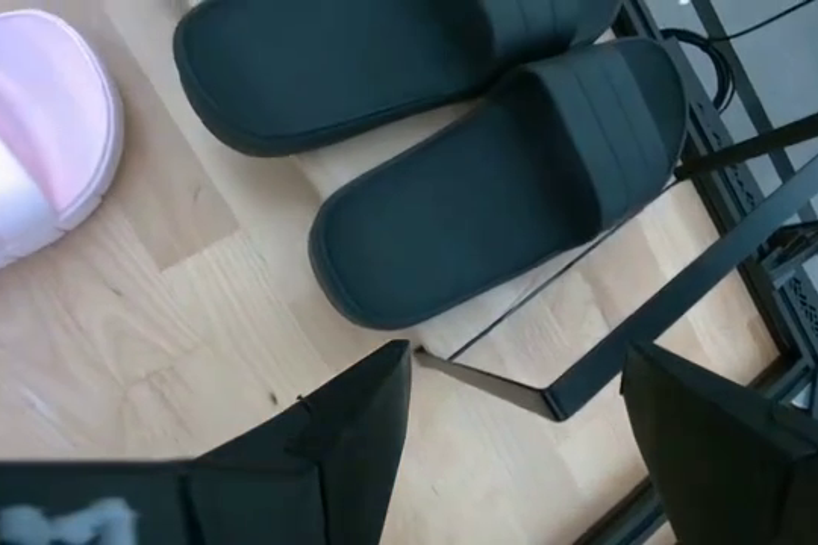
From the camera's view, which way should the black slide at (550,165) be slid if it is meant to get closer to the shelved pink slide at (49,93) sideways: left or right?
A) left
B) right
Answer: A
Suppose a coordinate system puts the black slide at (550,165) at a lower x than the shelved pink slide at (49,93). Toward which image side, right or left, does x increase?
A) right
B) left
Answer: B
